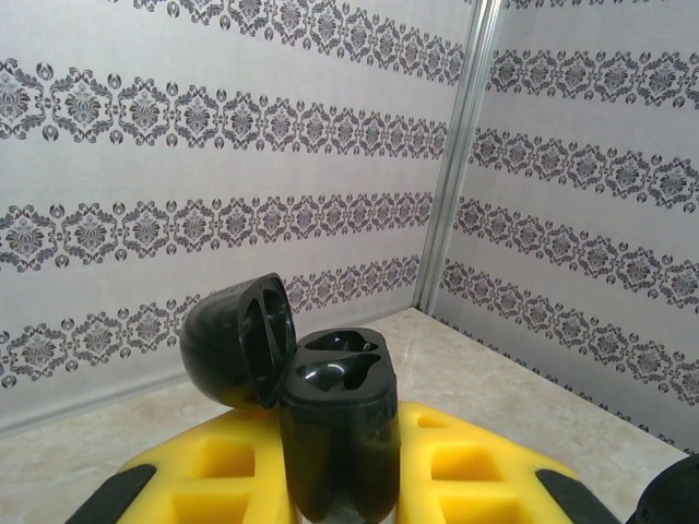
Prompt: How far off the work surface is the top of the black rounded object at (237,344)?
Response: Approximately 0.338m.

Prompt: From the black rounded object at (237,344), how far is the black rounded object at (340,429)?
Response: Approximately 0.020m.

